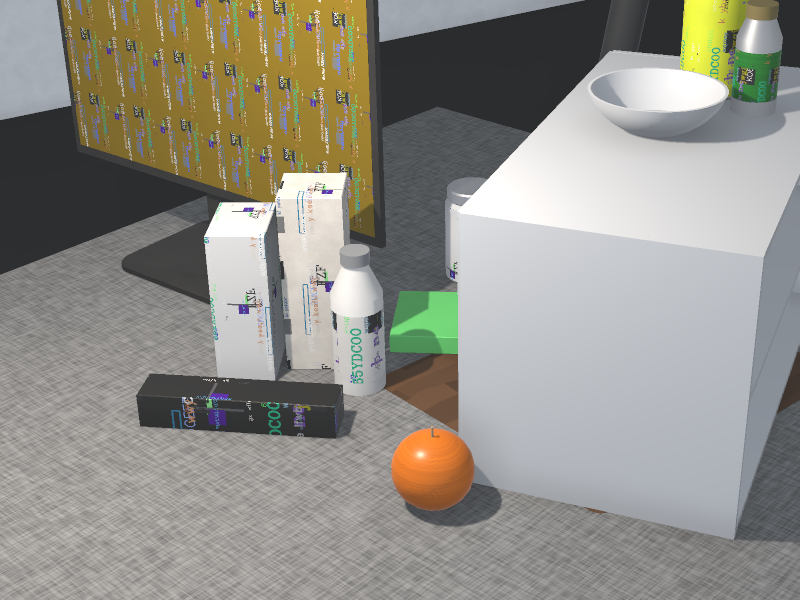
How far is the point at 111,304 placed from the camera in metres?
1.621

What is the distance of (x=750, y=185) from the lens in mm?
1199

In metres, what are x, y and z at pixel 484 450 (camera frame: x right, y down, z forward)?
(0.077, 0.137, 1.258)

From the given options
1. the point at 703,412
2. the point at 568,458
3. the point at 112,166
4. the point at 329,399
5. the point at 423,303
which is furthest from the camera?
the point at 112,166

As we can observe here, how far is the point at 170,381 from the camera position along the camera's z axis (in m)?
1.384

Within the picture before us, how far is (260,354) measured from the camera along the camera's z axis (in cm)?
143.7

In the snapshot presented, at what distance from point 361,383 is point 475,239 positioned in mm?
303

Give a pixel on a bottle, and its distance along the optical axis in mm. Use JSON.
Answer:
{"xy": [757, 61], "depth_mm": 1326}

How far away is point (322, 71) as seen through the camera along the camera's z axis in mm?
1467

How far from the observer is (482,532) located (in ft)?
3.973

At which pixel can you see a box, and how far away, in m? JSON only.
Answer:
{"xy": [241, 405], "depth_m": 1.349}

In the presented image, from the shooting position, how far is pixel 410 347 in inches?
58.88

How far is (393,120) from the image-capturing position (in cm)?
454.1

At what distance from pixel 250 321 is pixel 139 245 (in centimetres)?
40.2

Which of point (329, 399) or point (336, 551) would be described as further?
point (329, 399)

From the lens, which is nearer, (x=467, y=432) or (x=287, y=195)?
(x=467, y=432)

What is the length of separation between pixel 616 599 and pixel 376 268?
66.3 cm

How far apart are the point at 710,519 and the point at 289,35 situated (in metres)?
0.674

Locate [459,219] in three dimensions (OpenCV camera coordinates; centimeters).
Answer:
(5.0, -6.8, 116.7)
